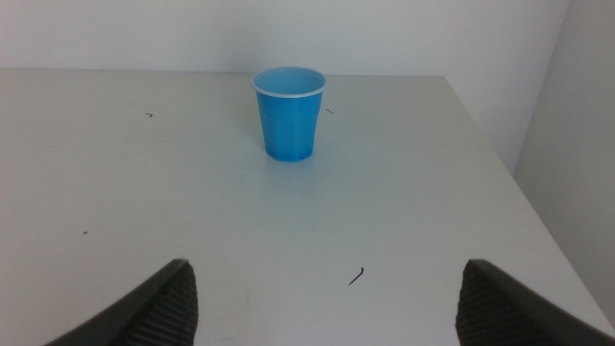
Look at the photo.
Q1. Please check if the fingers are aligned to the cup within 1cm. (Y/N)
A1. N

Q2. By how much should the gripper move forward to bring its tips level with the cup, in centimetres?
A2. 34.3

